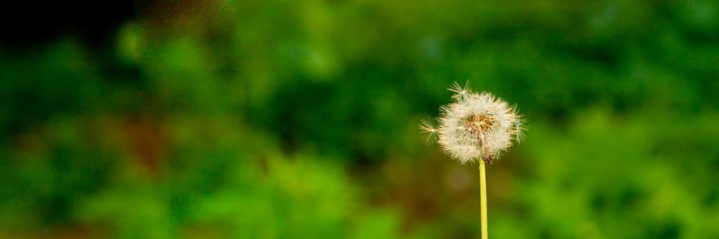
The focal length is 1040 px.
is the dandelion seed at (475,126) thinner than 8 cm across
yes
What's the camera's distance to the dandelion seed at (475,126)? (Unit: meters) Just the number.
0.463
